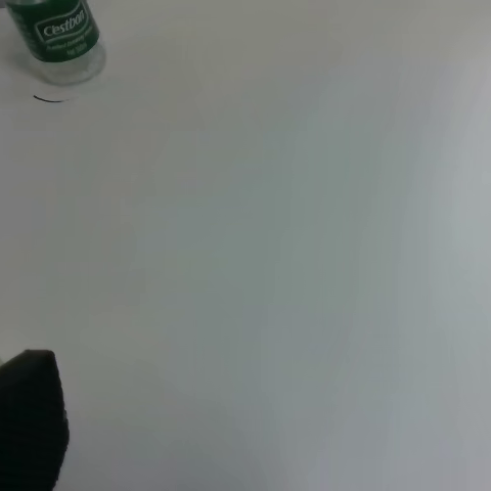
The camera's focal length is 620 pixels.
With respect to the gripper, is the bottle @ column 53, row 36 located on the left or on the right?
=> Relative to my fingers, the bottle @ column 53, row 36 is on my left.
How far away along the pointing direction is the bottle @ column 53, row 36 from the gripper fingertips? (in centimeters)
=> Ignoring sideways offset, the bottle @ column 53, row 36 is ahead of the fingertips along the gripper's axis by 38.3 cm.
